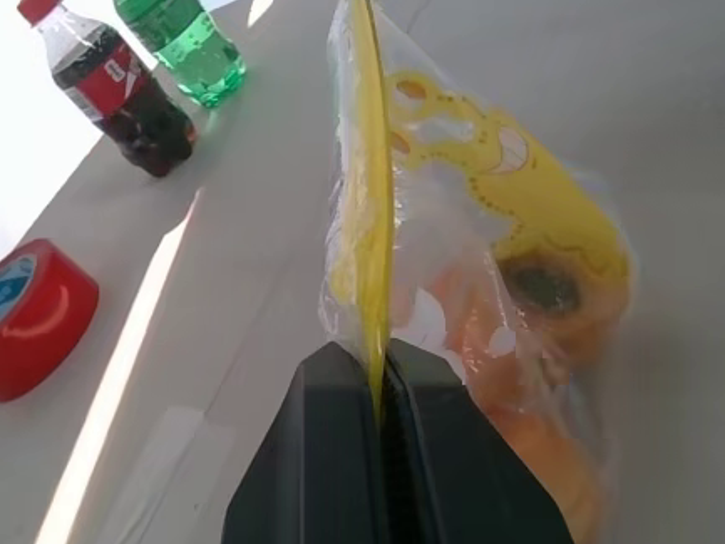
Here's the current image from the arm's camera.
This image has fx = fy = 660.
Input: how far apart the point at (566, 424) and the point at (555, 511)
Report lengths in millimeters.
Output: 138
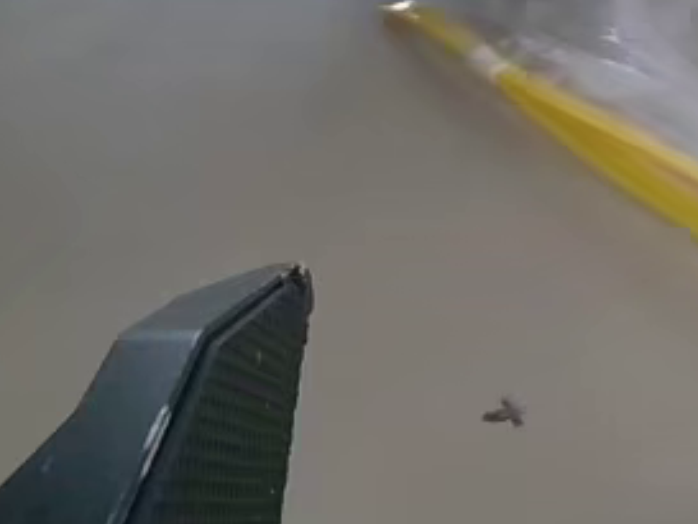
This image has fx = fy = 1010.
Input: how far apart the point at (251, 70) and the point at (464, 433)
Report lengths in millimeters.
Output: 134
